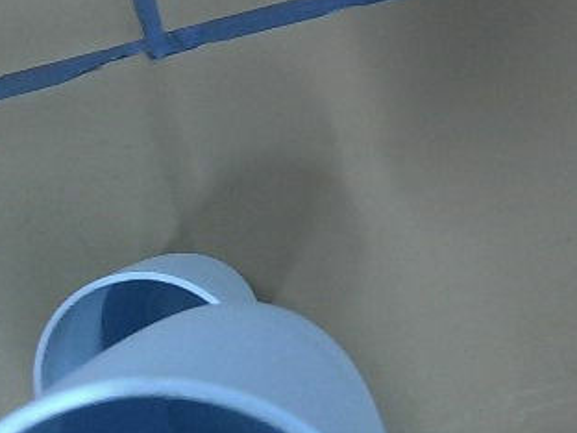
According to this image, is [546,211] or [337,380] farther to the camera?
[546,211]

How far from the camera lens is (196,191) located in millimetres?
397

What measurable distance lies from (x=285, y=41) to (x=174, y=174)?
79 mm

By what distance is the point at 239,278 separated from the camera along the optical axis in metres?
0.389

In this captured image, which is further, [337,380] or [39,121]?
[39,121]

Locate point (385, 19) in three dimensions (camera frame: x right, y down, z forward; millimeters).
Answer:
(43, -88, 381)

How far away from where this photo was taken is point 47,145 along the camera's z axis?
15.70 inches

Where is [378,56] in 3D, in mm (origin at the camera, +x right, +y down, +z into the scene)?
(40, -72, 383)

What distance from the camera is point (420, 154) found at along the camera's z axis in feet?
1.270

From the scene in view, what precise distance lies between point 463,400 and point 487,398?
0.037ft

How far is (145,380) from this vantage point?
13.2 cm

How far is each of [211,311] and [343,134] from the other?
20.2 cm

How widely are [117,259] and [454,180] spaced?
16.0 cm

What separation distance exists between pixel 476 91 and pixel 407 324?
0.112 m

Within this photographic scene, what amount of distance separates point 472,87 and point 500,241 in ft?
0.235

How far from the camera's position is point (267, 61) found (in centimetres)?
38.7

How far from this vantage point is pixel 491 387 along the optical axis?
1.309 ft

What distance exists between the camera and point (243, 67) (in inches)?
15.28

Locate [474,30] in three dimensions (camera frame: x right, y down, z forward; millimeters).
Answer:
(83, -83, 378)

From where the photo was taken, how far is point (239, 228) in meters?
0.397

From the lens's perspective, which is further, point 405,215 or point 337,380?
point 405,215
